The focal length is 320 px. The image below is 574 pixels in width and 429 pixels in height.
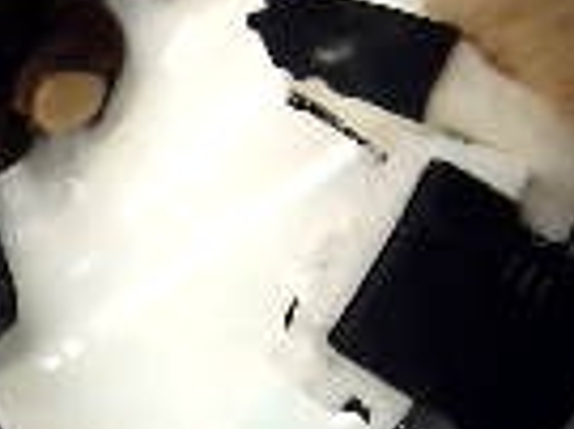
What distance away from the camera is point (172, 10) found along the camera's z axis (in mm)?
122

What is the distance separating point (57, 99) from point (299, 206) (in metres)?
0.110

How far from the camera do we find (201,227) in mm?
126

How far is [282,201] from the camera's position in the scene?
4.38 inches

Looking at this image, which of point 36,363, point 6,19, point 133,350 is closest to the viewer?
point 6,19

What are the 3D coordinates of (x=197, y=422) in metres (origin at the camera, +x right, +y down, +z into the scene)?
(-0.044, 0.106, 0.139)

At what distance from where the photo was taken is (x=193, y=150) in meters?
0.124

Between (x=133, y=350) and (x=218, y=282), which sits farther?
(x=133, y=350)

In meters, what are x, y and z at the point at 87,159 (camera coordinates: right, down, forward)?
(-0.105, -0.031, 0.151)

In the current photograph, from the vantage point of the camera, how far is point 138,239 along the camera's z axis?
0.141 meters

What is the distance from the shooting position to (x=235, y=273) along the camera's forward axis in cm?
12.2

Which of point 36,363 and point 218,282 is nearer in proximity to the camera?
point 218,282

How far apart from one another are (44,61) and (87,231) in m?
0.092

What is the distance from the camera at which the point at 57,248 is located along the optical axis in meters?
0.172

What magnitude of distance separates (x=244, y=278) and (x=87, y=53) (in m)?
0.116

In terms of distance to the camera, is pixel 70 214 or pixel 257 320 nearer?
pixel 257 320

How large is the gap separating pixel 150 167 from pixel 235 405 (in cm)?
11.4

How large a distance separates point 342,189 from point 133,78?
0.108 metres

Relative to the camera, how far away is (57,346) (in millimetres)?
188

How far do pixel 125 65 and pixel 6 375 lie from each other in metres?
0.377

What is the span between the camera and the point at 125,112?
0.449ft

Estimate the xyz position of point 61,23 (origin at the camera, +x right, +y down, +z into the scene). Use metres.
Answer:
(-0.099, -0.090, 0.113)

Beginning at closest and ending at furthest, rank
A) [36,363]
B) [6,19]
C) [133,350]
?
[6,19]
[133,350]
[36,363]
